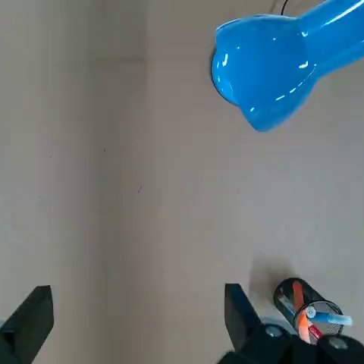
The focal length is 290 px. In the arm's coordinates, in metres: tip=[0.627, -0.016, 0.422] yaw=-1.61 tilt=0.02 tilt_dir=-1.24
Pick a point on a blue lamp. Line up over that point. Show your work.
Blue lamp: at (278, 72)
Where the gripper would land: (149, 188)
Error right in the image ≈ 0.111 m
Error up in the image ≈ 0.133 m
Image right, in the arm's axes = (cos(yaw), sin(yaw)) = (cos(-1.61), sin(-1.61)) = (-0.039, -0.999)
Image up, in the arm's axes = (-sin(yaw), cos(yaw)) = (0.999, -0.039)
Move = error right × image right + error up × image up = 0.111 × (-0.039, -0.999) + 0.133 × (0.999, -0.039) = (0.129, -0.116) m
Target = tip + move = (0.627, -0.016) + (0.129, -0.116) = (0.756, -0.132) m
Distance to move = √(0.129² + (-0.116)²) = 0.173 m
Lined up to begin with (within 0.02 m)? 0.173 ≥ 0.02, so no
